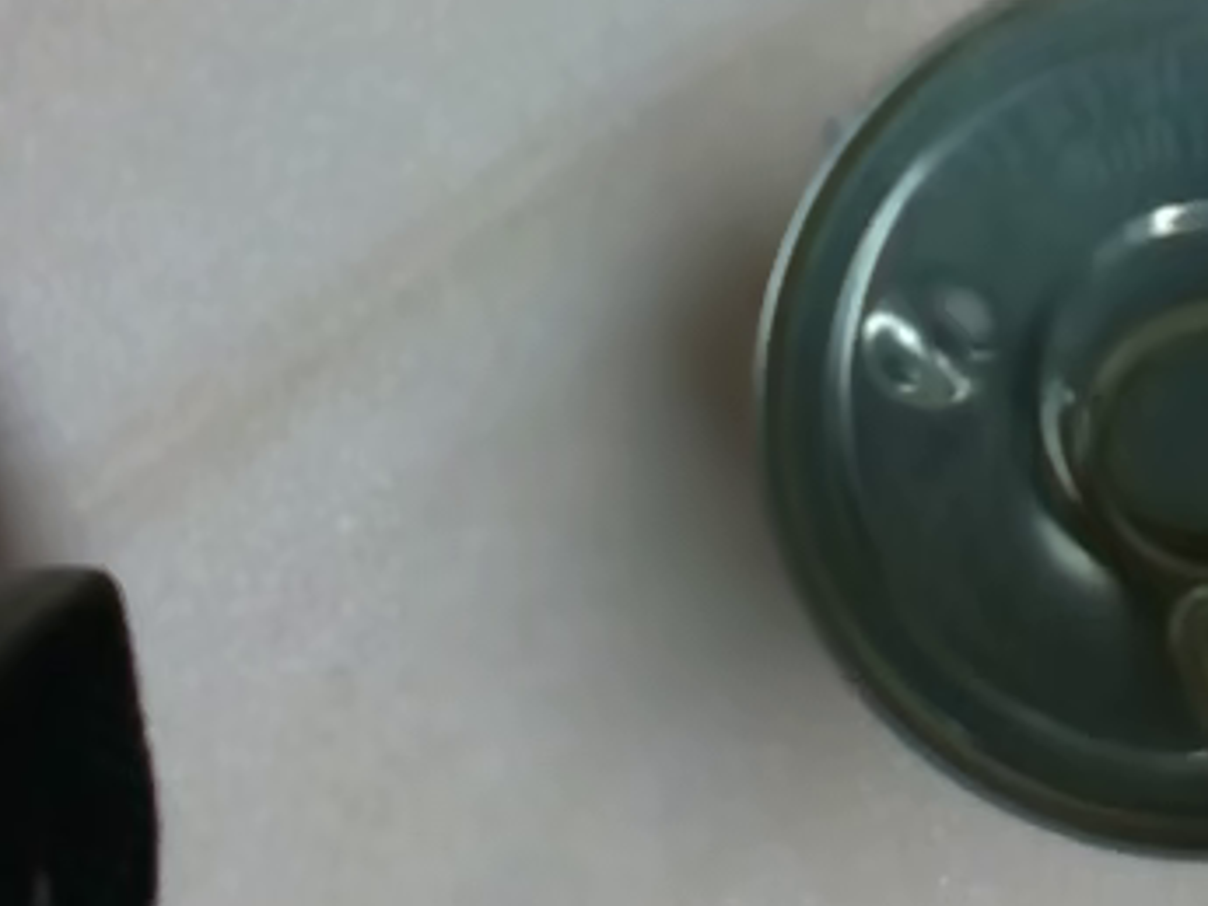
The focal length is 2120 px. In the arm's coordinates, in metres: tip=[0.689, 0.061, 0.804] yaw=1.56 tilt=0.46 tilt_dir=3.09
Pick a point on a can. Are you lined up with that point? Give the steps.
Can: at (1069, 379)
Where the gripper would land: (901, 592)
Offset right in the picture ≈ 0.014 m
Offset up in the picture ≈ 0.017 m
Picture right, in the arm's axes = (cos(yaw), sin(yaw)) = (cos(1.56), sin(1.56)) = (0.011, 1.000)
Picture up, in the arm's axes = (-sin(yaw), cos(yaw)) = (-1.000, 0.011)
Move = offset right × picture right + offset up × picture up = 0.014 × (0.011, 1.000) + 0.017 × (-1.000, 0.011) = (-0.017, 0.014) m
Target = tip + move = (0.689, 0.061) + (-0.017, 0.014) = (0.672, 0.075) m
Distance to move = √((-0.017)² + 0.014²) = 0.022 m
Lined up (within 0.02 m)? 0.022 ≥ 0.02, so no
